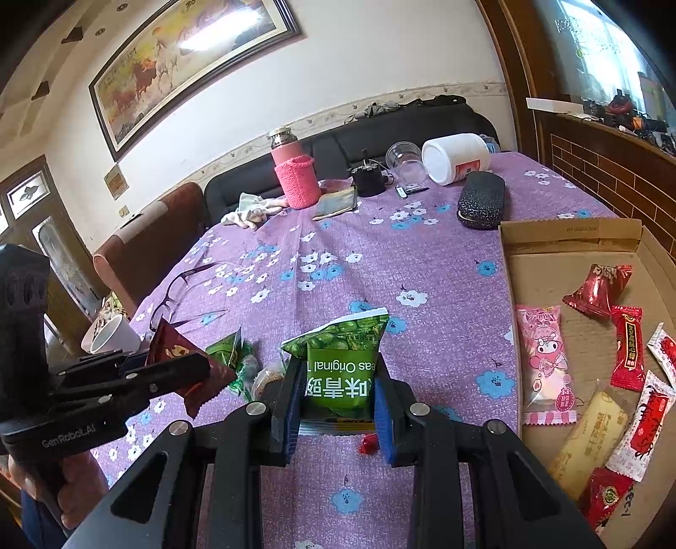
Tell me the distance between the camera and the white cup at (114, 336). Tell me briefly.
About 27.6 centimetres.
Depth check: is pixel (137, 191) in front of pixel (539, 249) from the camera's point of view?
Nope
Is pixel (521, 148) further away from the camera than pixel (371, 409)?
Yep
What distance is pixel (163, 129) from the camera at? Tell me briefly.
That's 138.2 centimetres.
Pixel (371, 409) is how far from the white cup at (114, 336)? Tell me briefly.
About 38.1 centimetres.
